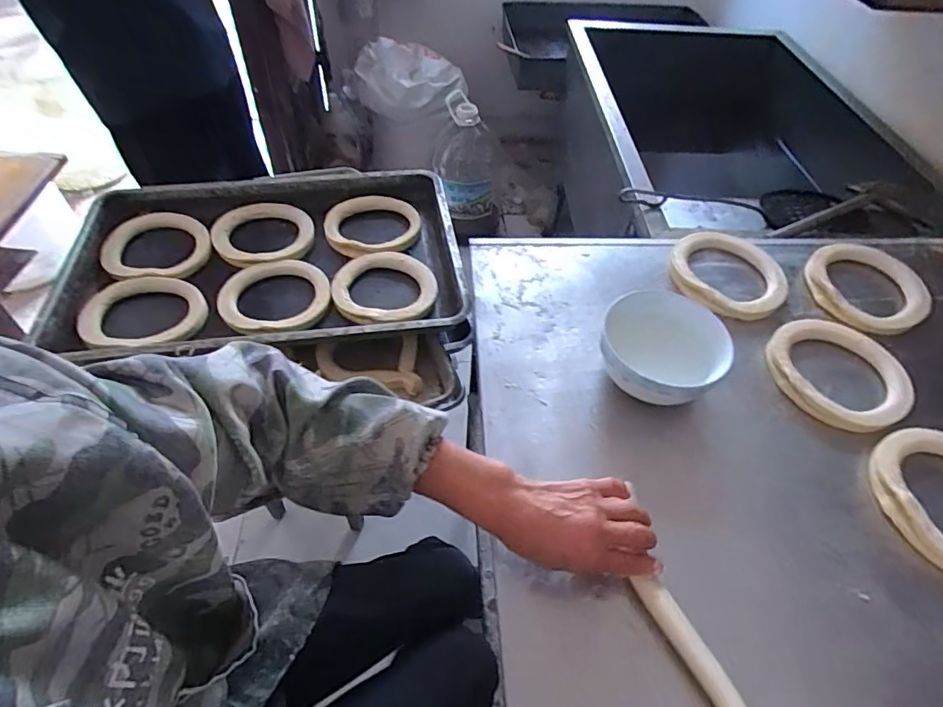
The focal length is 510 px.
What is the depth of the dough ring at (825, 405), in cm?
67.1
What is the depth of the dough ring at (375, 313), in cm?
84.2
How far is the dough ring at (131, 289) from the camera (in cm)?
82.2
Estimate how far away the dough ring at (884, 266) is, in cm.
77.5
